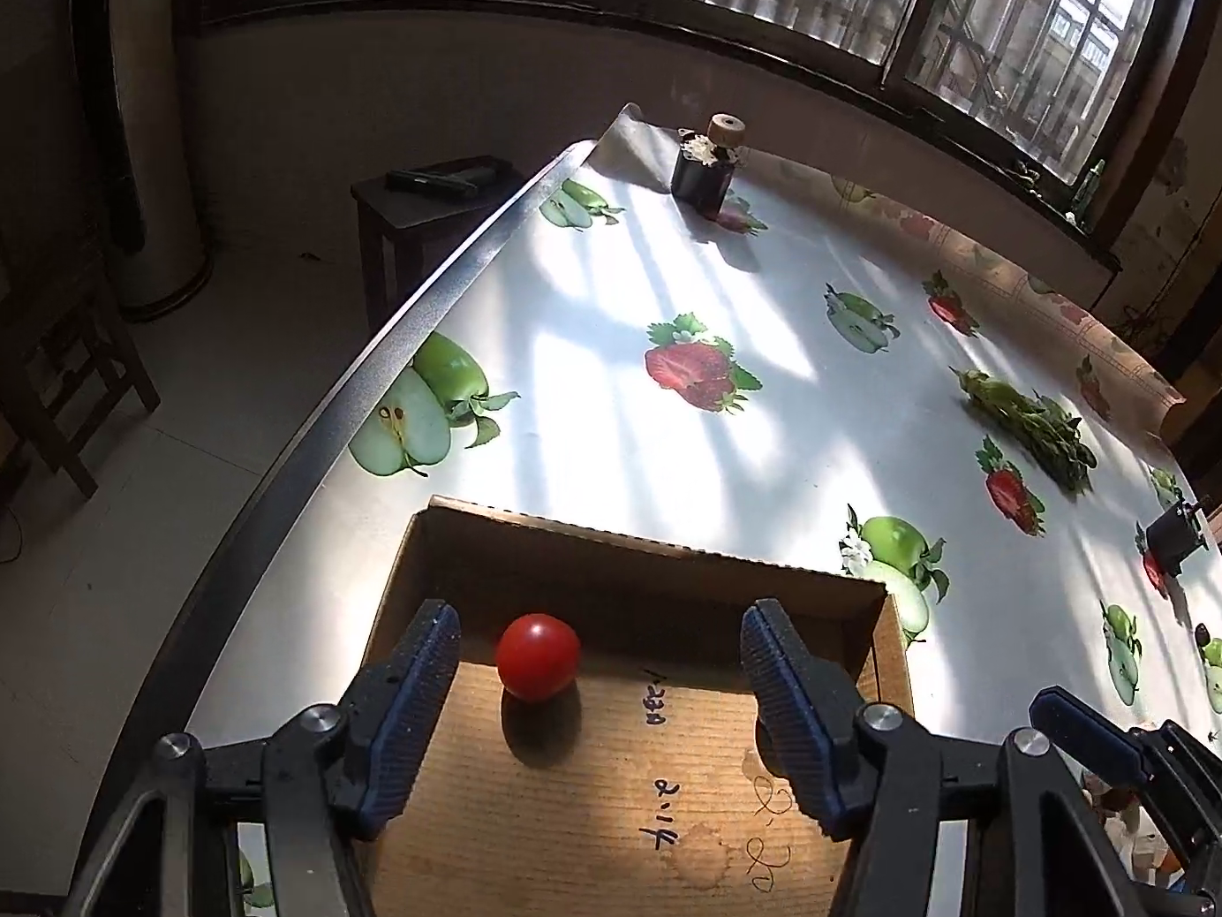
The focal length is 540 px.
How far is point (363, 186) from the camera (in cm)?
95.9
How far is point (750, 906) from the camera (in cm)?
15.2
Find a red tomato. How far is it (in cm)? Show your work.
Position in the image: (538, 653)
Edge pixels: (499, 639), (574, 676)
Size in the image = sqrt((574 - 499)^2 + (676 - 639)^2) = 84 px
Physical size ≈ 2.8 cm
Depth = focal length * physical size / size in the image = 540 * 2.8 / 84 = 18.0 cm
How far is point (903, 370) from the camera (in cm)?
38.9
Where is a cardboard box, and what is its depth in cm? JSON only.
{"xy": [582, 852], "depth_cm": 15.9}
